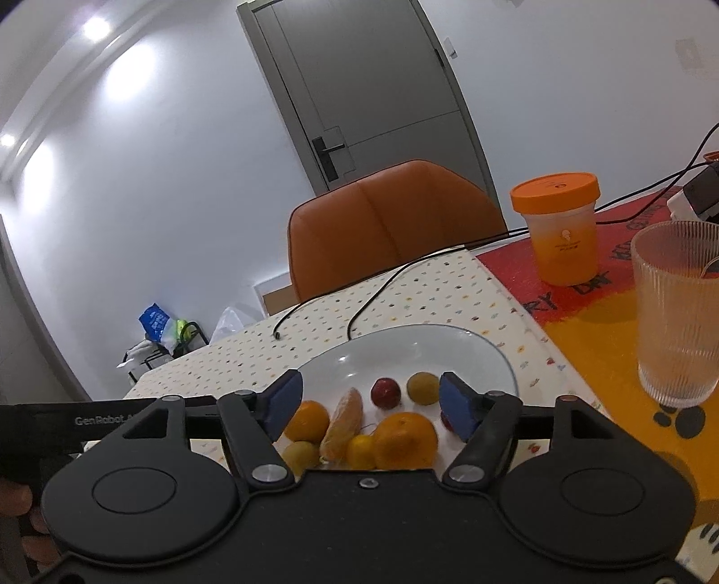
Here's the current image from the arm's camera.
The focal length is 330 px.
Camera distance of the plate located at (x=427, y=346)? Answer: About 27.3 centimeters
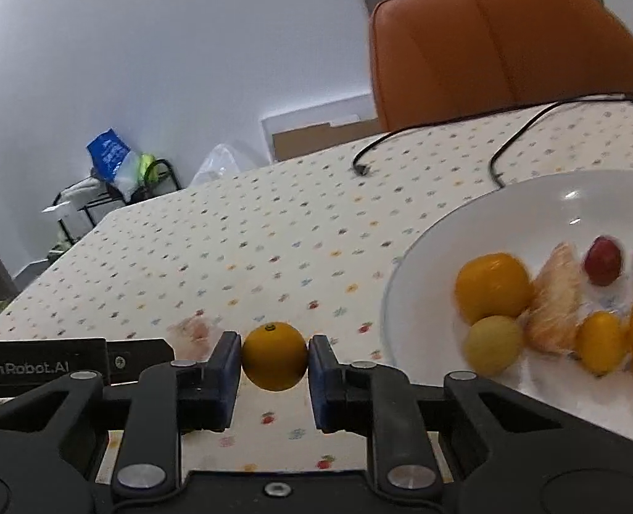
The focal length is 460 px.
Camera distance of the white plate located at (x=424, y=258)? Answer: About 23.7 centimeters
